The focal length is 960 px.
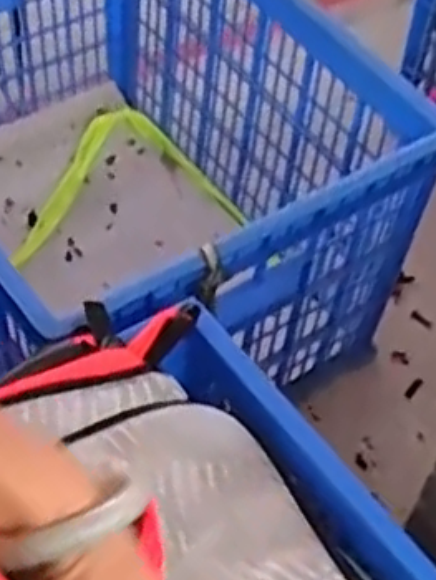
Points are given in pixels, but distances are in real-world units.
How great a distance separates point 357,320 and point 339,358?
78 millimetres

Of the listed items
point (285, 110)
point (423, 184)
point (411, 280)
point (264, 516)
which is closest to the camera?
point (264, 516)

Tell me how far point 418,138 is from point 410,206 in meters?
0.11

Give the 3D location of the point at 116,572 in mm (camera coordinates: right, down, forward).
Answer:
(-35, 97, 320)

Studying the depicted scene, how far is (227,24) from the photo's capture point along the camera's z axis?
5.187 feet

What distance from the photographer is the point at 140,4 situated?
1.71 m

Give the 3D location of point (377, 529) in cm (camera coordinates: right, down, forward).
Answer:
(16.0, 24.1, 94.8)

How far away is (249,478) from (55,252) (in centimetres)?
82.1

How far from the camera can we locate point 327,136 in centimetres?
146.1

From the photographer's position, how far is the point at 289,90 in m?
1.51

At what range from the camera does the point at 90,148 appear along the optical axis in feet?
5.93

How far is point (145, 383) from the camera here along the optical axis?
968 mm

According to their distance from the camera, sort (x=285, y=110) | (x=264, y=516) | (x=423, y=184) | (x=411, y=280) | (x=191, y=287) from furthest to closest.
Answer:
(x=411, y=280) > (x=285, y=110) > (x=423, y=184) > (x=191, y=287) > (x=264, y=516)

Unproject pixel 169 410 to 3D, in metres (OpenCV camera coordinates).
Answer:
(-0.049, 0.123, 0.974)

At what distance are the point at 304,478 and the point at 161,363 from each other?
19.6cm

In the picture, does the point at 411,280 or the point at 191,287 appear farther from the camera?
the point at 411,280

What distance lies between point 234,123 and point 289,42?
230mm

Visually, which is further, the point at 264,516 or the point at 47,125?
the point at 47,125

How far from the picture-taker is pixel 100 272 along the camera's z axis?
1.69 m

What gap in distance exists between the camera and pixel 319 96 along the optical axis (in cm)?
144.3

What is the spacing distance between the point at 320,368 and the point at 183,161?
515mm

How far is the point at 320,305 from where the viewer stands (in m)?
1.40

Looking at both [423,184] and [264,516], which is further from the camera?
[423,184]
